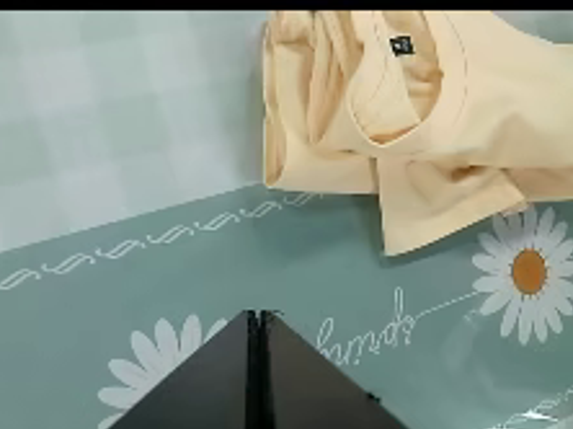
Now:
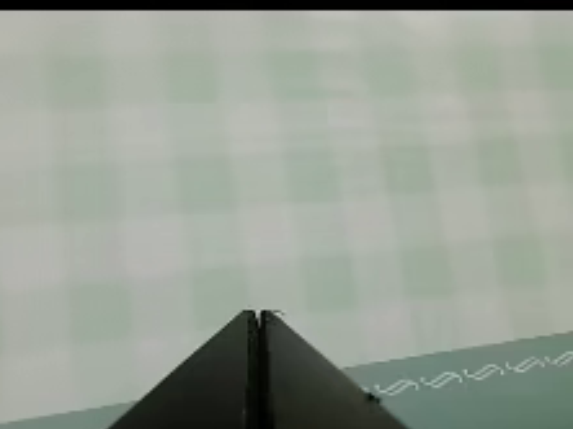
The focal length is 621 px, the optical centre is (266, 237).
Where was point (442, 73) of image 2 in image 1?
out of view
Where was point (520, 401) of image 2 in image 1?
[339, 223]
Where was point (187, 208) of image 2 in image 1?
out of view
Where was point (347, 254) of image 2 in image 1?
[151, 95]
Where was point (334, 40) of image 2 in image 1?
out of view
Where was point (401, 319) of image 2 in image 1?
[215, 156]
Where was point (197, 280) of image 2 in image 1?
out of view
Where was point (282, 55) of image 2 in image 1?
out of view
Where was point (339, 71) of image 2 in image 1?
out of view
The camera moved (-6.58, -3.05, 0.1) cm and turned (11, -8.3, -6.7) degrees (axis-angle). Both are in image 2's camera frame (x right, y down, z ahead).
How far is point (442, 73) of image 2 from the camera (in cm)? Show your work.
Match in image 1: out of view, so can't triangulate
Estimated depth ≈ 48.8 cm
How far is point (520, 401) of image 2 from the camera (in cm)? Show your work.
Match in image 1: (339, 223)
Lens distortion: small
Without the rotation = (339, 223) rotated by (-11, 8.3, 6.7) degrees = (428, 359)
Disparity in x = 428 − 520 = -92 px
Pixels from centre = 428 − 266 = 162 px
Depth = (focal length × move right − pixels from centre × move ahead) ÷ disparity = (621 × (-6.58) − 162 × 0.1) ÷ (-92) = (-4086.18 − 16.2) ÷ (-92) = -4102.38 ÷ (-92) = 44.6 cm
